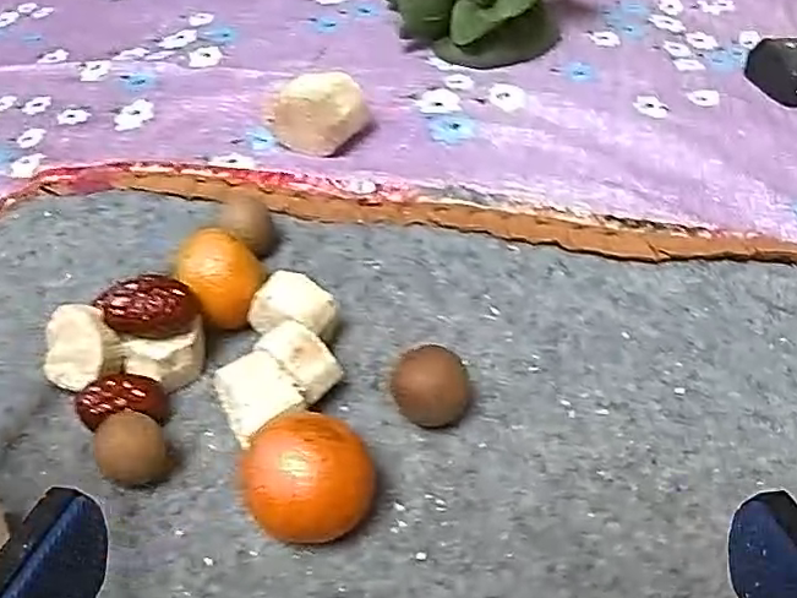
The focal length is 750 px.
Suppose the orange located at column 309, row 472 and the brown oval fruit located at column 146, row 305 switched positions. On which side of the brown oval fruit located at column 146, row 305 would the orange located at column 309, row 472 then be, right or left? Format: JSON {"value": "left"}
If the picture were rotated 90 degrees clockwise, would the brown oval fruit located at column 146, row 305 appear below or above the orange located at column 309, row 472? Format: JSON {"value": "above"}
